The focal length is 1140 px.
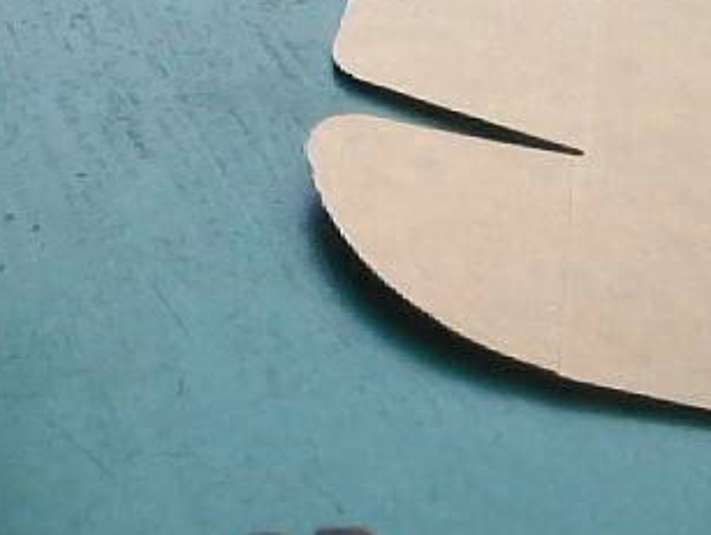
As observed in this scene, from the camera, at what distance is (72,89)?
1.405ft

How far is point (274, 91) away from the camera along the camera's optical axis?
1.420 feet

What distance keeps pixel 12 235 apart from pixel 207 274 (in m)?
0.067

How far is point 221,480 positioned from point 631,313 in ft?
0.462

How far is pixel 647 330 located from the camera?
36.1cm

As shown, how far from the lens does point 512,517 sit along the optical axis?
0.313 m

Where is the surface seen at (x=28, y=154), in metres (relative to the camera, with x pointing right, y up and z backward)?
(-0.116, 0.040, -0.403)

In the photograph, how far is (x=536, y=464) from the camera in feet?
1.067

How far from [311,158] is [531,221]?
0.080m

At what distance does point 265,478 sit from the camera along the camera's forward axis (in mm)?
317

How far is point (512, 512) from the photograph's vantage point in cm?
31.4

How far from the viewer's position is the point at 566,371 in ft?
1.142

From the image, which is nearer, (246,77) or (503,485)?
(503,485)

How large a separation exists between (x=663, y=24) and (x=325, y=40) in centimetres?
13.6

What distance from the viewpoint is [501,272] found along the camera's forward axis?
37.5 cm

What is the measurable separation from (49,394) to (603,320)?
0.171 m

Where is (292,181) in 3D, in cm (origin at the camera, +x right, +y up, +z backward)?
(-2.2, 3.0, -39.9)

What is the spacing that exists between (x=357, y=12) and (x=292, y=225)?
0.408ft

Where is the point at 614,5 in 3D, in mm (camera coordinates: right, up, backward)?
(105, 106, -480)
